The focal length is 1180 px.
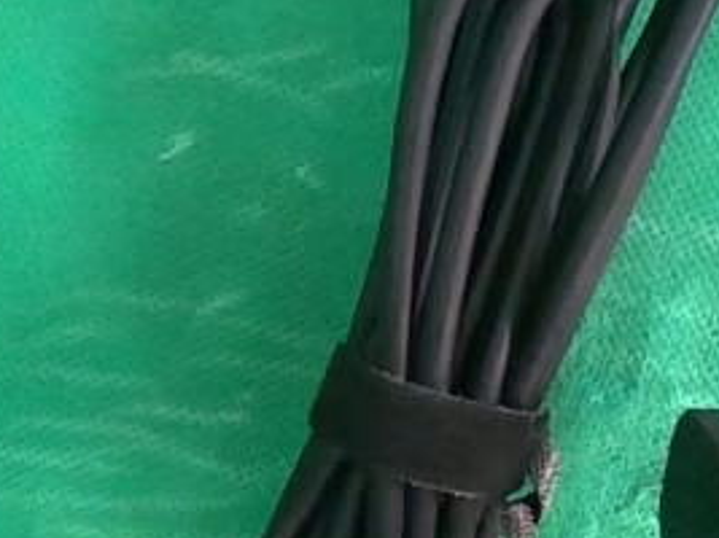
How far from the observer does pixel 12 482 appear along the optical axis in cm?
16.8

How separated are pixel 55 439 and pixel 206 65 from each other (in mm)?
58

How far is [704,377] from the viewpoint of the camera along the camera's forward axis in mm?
171

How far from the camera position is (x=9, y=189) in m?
0.165

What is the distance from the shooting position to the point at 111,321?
0.167 meters

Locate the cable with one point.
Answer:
(448,415)

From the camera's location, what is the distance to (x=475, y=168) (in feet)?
0.466

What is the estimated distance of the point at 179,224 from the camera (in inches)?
6.54

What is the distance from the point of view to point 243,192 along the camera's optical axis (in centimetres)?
16.6

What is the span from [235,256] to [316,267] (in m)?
0.012

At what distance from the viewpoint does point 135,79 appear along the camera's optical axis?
6.46 inches

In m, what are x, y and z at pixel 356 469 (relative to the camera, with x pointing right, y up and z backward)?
(-0.001, -0.025, -0.145)

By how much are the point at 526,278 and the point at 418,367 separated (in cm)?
1.7

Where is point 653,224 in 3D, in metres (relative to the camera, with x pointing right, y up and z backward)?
(0.040, 0.006, -0.169)
